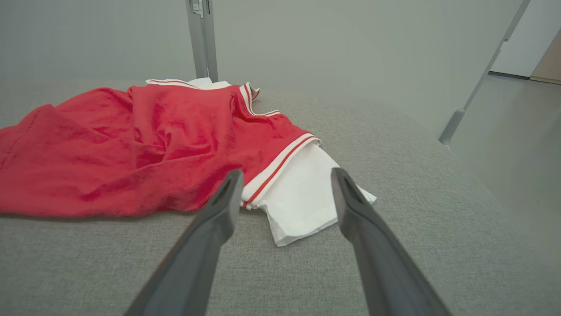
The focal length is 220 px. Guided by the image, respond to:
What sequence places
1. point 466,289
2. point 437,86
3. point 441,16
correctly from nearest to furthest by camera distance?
1. point 466,289
2. point 441,16
3. point 437,86

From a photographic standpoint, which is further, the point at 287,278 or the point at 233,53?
the point at 233,53

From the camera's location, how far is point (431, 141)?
1.223 ft

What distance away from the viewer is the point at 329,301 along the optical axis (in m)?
0.169

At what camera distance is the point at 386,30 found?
704 millimetres

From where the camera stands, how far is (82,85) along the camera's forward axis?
410mm

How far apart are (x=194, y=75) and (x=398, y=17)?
695mm

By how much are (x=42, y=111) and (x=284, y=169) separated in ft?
0.940

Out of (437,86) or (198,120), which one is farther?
(437,86)

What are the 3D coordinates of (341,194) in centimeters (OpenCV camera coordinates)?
(2.4, 1.5, 8.9)

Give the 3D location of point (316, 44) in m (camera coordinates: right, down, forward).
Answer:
(0.119, -0.375, 0.726)

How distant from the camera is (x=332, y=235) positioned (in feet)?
0.676

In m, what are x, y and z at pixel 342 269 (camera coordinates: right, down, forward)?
(0.052, 0.094, 0.186)

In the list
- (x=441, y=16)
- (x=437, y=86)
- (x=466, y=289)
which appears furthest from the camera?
(x=437, y=86)

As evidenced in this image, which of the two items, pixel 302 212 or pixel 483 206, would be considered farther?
pixel 483 206

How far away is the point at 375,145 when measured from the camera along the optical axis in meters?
0.332

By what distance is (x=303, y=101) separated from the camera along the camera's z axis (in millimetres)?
436

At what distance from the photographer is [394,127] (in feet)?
1.292

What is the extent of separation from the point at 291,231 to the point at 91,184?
19.8 cm

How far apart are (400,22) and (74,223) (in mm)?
900

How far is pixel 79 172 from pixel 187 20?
2.069 feet

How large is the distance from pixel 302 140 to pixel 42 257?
0.873 feet

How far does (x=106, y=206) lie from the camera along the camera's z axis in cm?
18.7
